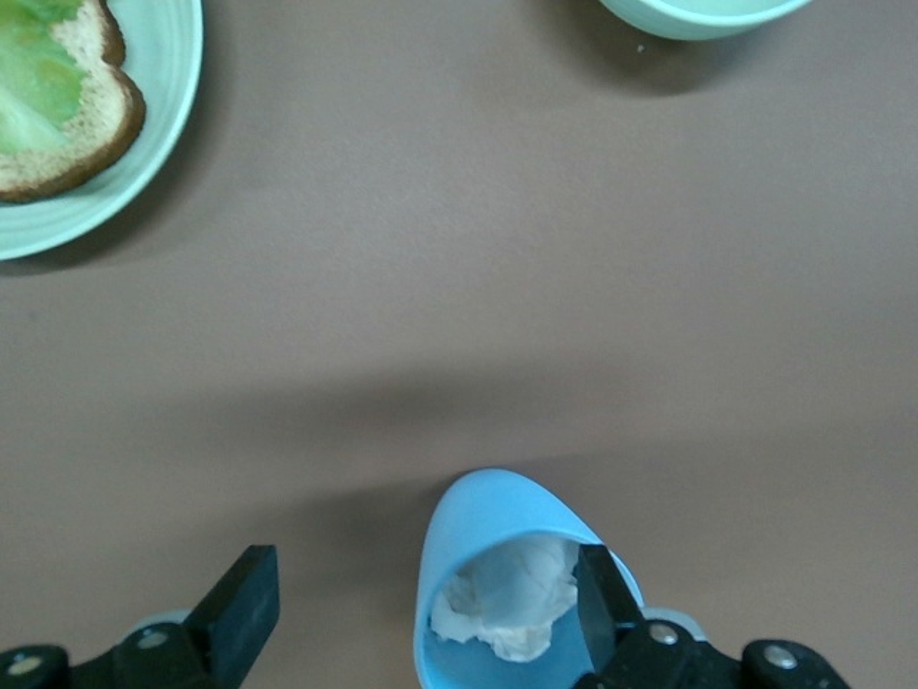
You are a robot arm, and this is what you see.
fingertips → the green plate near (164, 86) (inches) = 9
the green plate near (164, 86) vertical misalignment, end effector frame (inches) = 7 up
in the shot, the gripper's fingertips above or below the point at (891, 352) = below
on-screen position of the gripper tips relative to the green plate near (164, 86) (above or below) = below
